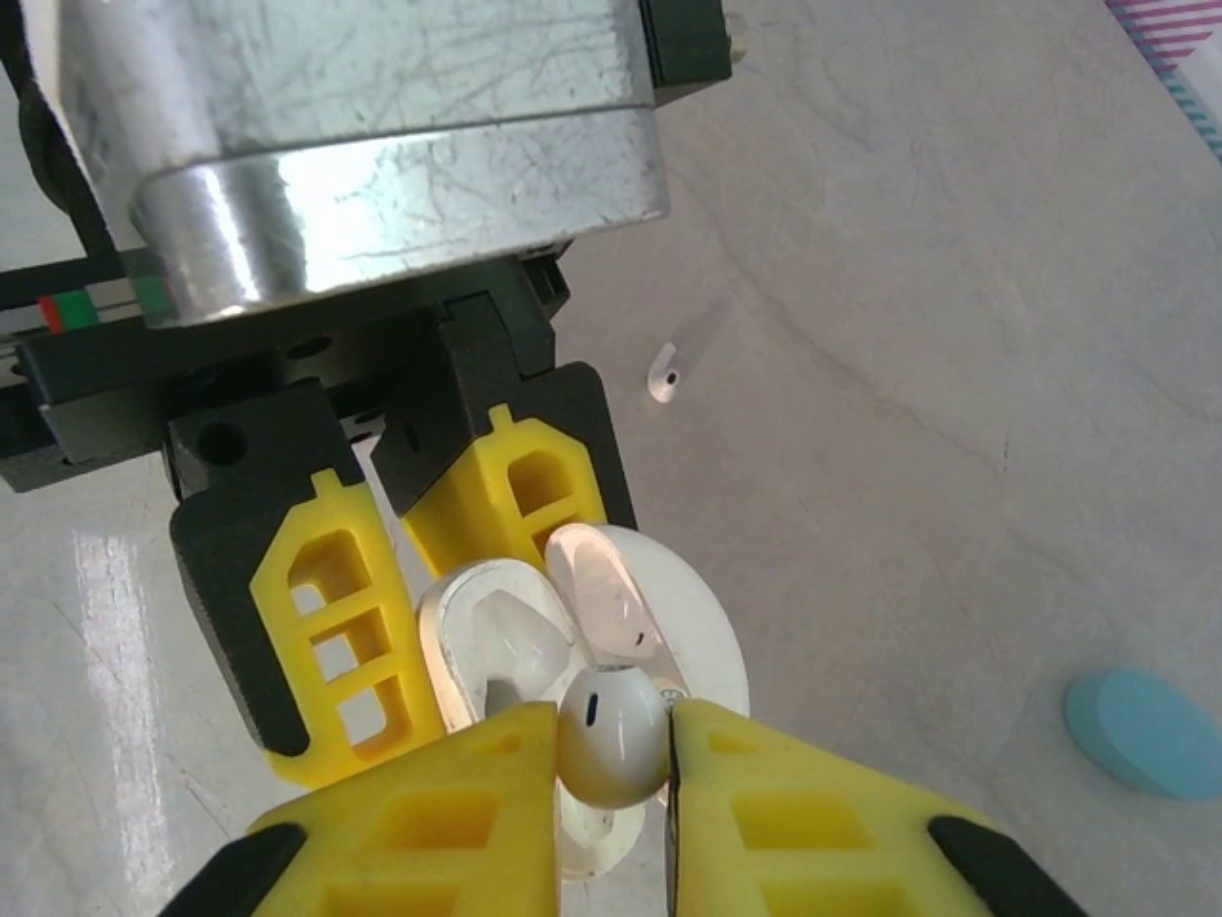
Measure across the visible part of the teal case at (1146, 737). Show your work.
Physical span ≈ 4.6 cm
Opposite edges: (1117, 778), (1179, 691)
Apparent span = √((1179 − 1117)² + (778 − 691)²) = 107 px
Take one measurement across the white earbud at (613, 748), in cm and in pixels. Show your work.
Physical span ≈ 1.6 cm
Opposite edges: (613, 667), (613, 809)
Apparent span = 809 − 667 = 142 px
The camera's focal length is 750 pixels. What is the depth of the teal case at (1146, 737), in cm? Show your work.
Distance = focal length × physical span / apparent span = 750 × 4.6 / 107 = 32.2 cm
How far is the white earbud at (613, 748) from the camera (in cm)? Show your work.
Distance = focal length × physical span / apparent span = 750 × 1.6 / 142 = 8.5 cm
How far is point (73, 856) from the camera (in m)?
0.25
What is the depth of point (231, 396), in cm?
10.6
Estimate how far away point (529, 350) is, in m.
0.12
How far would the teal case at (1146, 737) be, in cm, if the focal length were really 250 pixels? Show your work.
Distance = focal length × physical span / apparent span = 250 × 4.6 / 107 = 10.7 cm
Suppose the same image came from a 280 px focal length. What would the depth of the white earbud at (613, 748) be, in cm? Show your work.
Distance = focal length × physical span / apparent span = 280 × 1.6 / 142 = 3.2 cm
